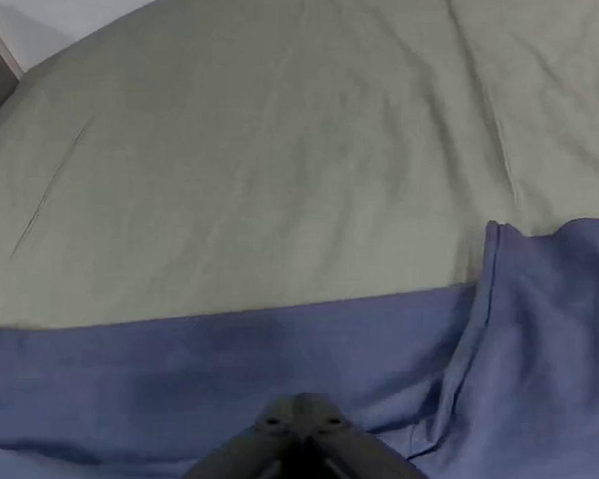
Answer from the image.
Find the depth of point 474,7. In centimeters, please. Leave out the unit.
41
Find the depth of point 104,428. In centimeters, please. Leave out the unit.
20
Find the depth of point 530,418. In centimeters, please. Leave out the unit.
15
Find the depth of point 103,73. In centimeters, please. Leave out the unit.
60
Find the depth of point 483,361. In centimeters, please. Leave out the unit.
17
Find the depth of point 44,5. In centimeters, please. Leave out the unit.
82
